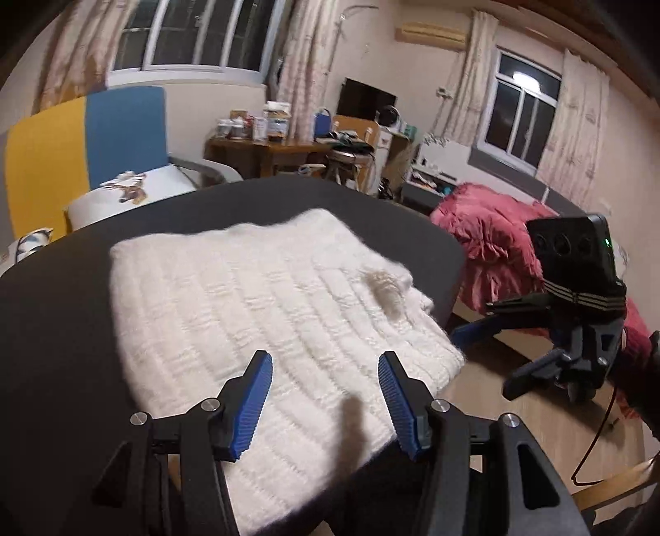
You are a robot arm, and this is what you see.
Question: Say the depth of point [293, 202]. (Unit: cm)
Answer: roughly 51.9 centimeters

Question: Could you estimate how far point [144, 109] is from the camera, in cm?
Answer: roughly 65.3 centimeters

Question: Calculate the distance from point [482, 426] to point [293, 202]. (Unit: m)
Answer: roughly 0.522 meters

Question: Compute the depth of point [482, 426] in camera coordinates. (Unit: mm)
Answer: roughly 67 millimeters

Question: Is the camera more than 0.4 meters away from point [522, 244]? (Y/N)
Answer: Y

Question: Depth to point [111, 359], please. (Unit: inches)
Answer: roughly 6.2 inches

